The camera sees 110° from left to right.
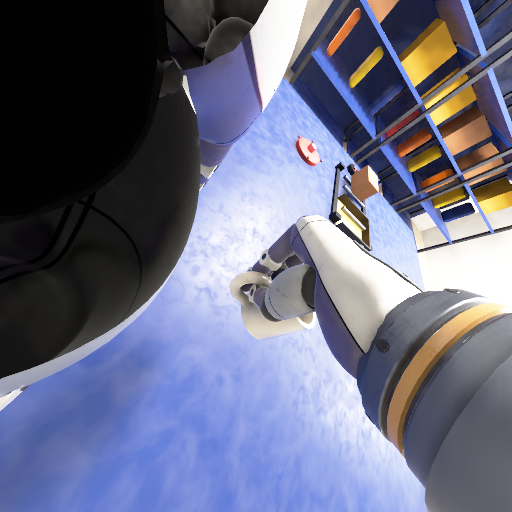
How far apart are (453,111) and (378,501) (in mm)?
3976

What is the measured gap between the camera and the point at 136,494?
0.802ft

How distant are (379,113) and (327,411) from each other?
14.891ft

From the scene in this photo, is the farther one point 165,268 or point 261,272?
point 261,272

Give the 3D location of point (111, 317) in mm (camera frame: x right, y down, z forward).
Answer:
(-25, 11, 31)

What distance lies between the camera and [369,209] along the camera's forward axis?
109.0cm

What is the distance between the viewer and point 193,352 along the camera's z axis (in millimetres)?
334

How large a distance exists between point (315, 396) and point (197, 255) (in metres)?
0.46

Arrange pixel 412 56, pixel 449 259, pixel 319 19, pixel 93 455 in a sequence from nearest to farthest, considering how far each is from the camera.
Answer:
pixel 93 455 < pixel 412 56 < pixel 319 19 < pixel 449 259

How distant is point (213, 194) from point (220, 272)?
20.9 cm

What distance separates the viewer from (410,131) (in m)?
3.38

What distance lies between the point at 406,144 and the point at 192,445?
4283 mm

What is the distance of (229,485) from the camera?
0.996 feet

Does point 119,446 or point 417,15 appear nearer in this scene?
point 119,446

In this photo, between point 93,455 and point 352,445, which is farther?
point 352,445

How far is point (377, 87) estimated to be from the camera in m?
3.06

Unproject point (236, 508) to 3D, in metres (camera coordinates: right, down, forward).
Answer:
(-0.032, 0.419, 0.299)

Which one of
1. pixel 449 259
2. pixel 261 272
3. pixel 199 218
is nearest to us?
pixel 261 272

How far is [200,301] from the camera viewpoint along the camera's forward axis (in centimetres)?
37.0

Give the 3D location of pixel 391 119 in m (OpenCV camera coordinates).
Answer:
(2.498, -2.516, 3.325)

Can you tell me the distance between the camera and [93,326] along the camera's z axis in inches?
1.27

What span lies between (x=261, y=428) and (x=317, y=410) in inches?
6.68

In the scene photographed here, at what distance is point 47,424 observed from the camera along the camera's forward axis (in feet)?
0.73
